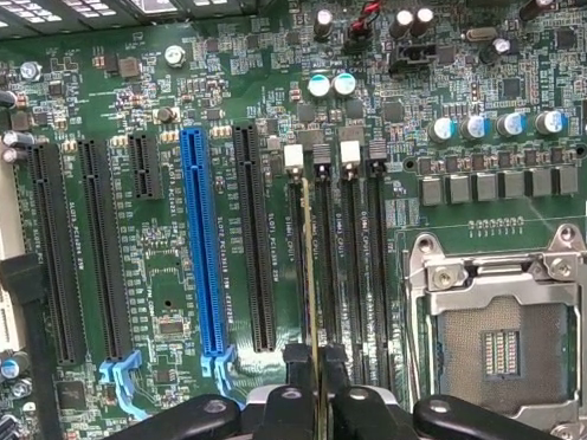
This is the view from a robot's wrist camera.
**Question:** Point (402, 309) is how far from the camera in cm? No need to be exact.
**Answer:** 19

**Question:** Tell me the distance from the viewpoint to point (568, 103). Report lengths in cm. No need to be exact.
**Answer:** 18

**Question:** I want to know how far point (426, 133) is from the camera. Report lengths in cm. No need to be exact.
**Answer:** 18

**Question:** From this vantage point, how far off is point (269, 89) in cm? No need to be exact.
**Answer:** 18

